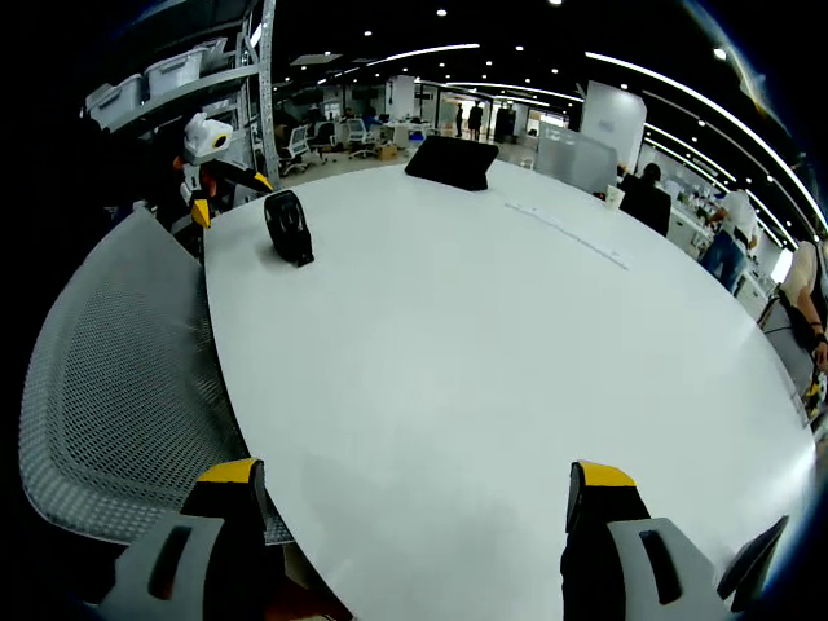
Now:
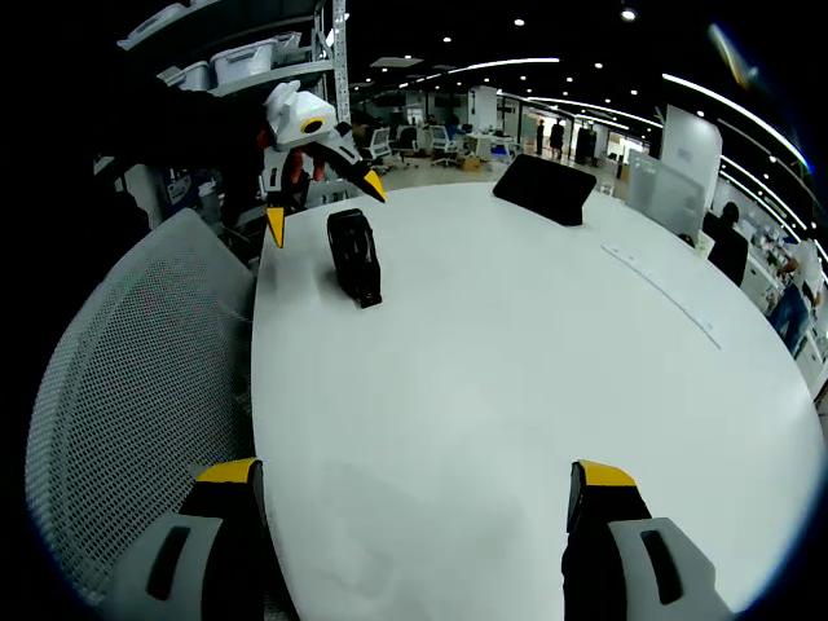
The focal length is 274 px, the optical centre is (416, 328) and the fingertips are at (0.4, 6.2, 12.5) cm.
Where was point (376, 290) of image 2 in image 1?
[309, 250]
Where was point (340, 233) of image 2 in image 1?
[277, 209]
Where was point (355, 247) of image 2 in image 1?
[289, 218]
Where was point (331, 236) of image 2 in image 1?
[269, 213]
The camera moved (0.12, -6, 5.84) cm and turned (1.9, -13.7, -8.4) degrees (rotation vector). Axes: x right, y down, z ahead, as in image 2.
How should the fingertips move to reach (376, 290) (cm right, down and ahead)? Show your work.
Match in image 1: (309, 250)
Lens distortion: too large to triangulate
Estimated depth ≈ 29.5 cm
Right of the camera = (x − centre x) × depth / focal length = (376 − 416) × 29.5 / 274 = -4.3 cm
Down from the camera = (y − centre y) × depth / focal length = (290 − 328) × 29.5 / 274 = -4.1 cm
Offset = (right, down, depth) − fingertips = (-4.3, -4.1, 29.5) − (0.4, 6.2, 12.5) = (-4.7, -10.3, 17.0) cm
Between the fingers? no
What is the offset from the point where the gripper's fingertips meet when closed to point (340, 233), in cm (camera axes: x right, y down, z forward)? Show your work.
Match in image 1: (277, 209)
Lens distortion: too large to triangulate
Estimated depth ≈ 28.5 cm
Right of the camera ≈ -8.5 cm
Down from the camera ≈ -10.6 cm
Offset = (right, down, depth) − fingertips = (-8.5, -10.6, 28.5) − (0.4, 6.2, 12.5) = (-8.9, -16.8, 16.0) cm
Between the fingers? no
